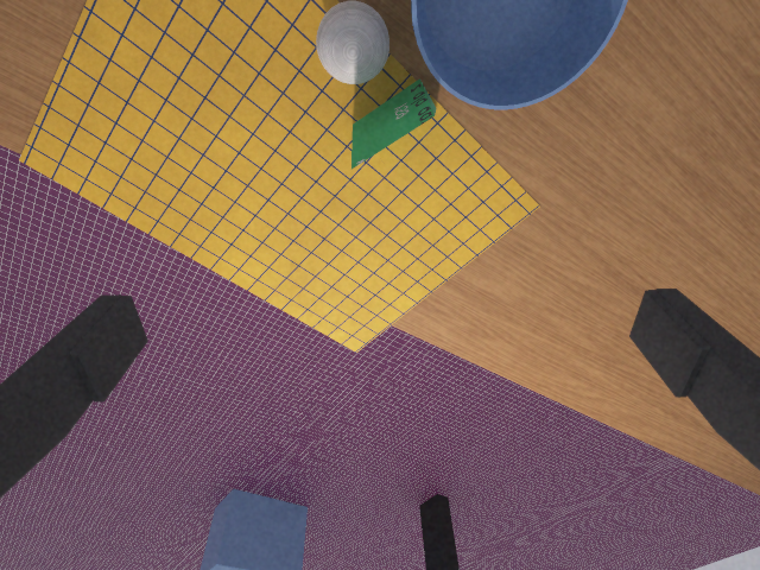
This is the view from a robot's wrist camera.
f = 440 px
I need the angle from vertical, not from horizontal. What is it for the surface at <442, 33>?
89°
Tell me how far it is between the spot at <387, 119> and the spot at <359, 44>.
4.7 centimetres
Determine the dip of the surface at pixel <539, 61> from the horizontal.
69°
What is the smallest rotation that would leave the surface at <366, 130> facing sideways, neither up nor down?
0°
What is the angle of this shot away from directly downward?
40°
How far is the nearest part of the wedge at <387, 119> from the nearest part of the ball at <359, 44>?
2.3 centimetres
